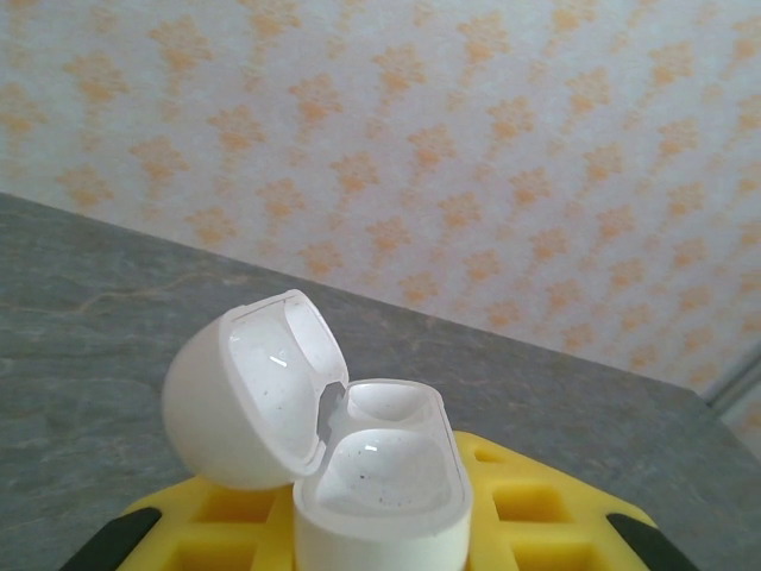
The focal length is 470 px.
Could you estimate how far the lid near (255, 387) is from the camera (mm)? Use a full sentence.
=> From the viewpoint of this photo, the lid near (255, 387) is 62 millimetres away.
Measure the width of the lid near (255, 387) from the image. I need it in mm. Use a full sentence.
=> The span of the lid near (255, 387) from edge to edge is 25 millimetres.
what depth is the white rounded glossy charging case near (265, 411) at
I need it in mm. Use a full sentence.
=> The white rounded glossy charging case near (265, 411) is at a depth of 62 millimetres.
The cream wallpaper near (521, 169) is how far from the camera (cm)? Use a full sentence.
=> The distance from the camera to the cream wallpaper near (521, 169) is 57.9 centimetres.
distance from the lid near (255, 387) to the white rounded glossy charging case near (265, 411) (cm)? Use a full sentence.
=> The estimated distance from the white rounded glossy charging case near (265, 411) to the lid near (255, 387) is 0.3 centimetres.
